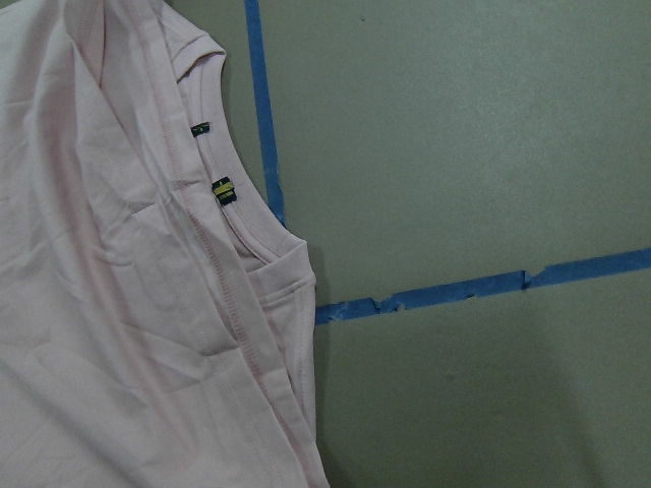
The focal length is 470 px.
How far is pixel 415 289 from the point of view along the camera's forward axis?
0.252m

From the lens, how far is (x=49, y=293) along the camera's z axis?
11.60 inches

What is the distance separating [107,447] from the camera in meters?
0.258

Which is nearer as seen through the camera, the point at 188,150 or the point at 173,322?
the point at 173,322

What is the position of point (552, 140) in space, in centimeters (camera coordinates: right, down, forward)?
(12.4, -5.6, 25.8)

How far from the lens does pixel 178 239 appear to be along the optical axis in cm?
28.5

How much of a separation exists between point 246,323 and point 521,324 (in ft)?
0.473

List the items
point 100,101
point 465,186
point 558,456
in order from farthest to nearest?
point 100,101
point 465,186
point 558,456

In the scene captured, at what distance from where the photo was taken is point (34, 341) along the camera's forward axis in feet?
0.939

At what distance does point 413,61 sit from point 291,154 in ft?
0.310

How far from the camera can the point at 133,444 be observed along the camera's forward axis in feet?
0.844

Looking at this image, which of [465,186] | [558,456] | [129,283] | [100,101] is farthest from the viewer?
[100,101]

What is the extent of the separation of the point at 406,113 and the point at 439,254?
0.293ft

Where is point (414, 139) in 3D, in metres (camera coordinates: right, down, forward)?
(0.051, -0.060, 0.276)

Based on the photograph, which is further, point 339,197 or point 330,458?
point 339,197

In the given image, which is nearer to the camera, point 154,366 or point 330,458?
point 330,458

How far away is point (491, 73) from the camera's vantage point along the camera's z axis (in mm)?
277

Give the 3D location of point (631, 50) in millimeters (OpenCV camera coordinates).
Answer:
(171, -108, 263)

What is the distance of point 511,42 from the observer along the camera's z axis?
0.918 feet

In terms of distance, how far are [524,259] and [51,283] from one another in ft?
0.924

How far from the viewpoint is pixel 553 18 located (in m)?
0.279

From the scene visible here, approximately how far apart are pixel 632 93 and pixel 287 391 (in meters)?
0.248

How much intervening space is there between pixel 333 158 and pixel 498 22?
130 millimetres
